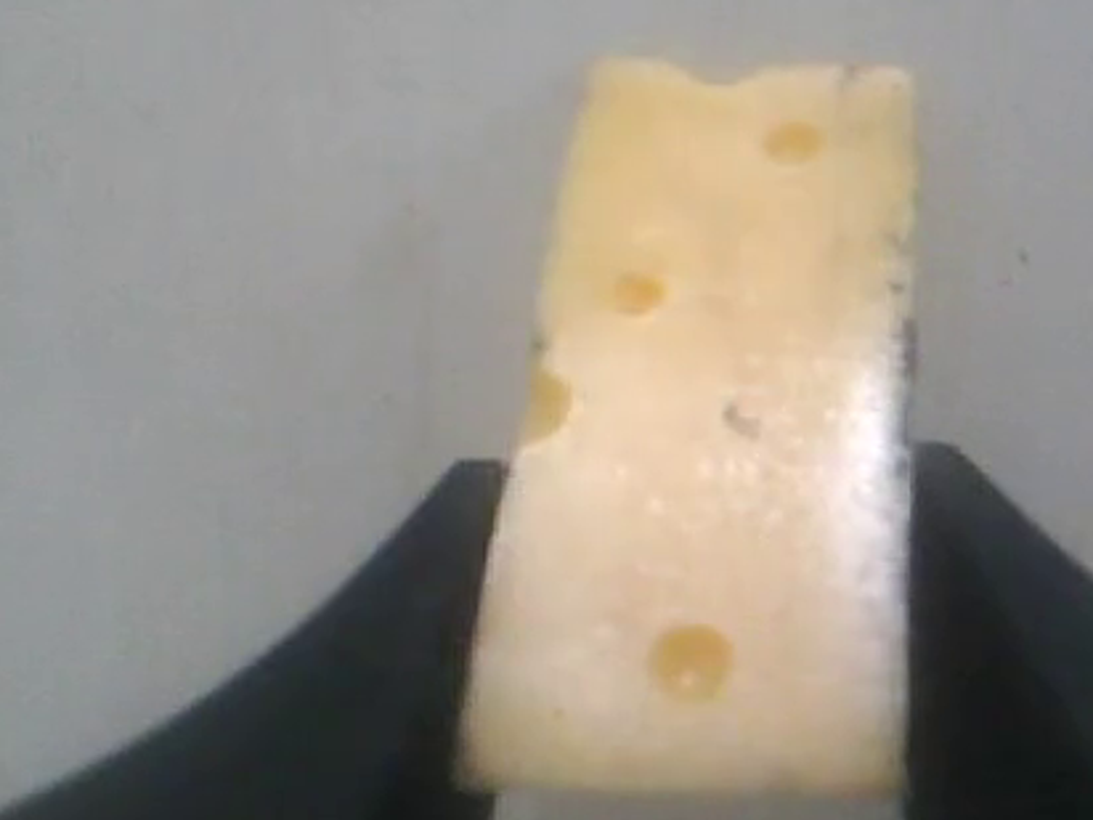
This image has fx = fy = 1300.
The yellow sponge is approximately 0.032 m in width.
